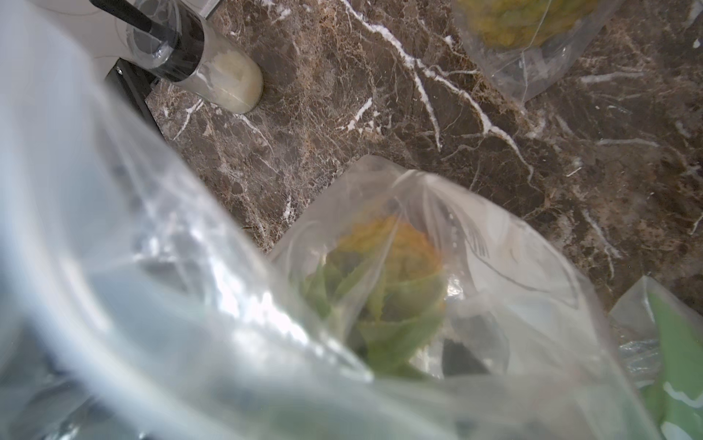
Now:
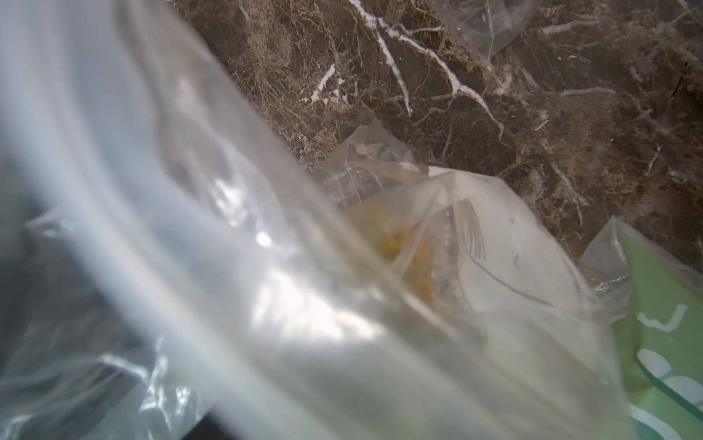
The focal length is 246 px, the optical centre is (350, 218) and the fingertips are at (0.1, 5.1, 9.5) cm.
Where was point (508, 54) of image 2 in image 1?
[542, 99]
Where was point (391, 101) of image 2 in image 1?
[422, 136]
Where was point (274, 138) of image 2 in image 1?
[310, 160]
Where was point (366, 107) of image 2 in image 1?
[397, 139]
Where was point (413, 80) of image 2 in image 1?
[445, 118]
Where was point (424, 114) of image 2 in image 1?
[453, 150]
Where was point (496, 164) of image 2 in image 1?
[523, 206]
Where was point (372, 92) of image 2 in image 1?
[405, 126]
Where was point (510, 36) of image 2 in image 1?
[546, 84]
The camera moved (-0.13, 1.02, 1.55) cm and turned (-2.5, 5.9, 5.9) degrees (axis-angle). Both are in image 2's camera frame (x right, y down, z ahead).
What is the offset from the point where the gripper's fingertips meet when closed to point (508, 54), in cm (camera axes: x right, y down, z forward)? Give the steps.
Same point in image 1: (542, 99)
Lens distortion: small, but non-square pixels can throw off triangulation
Depth ≈ 22.2 cm
Right of the camera ≈ 14.2 cm
Down from the camera ≈ -13.8 cm
From the fingertips = (right, down, depth) - fingertips = (14.2, -13.8, 22.2) - (0.1, 5.1, 9.5) = (14.1, -18.9, 12.7) cm
Is that point where the fingertips would close? no
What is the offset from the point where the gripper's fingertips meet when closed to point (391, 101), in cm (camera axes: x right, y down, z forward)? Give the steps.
Same point in image 1: (422, 136)
Lens distortion: small, but non-square pixels can throw off triangulation
Depth ≈ 24.2 cm
Right of the camera ≈ 4.1 cm
Down from the camera ≈ -10.7 cm
From the fingertips = (right, down, depth) - fingertips = (4.1, -10.7, 24.2) - (0.1, 5.1, 9.5) = (4.0, -15.8, 14.7) cm
Is that point where the fingertips would close? no
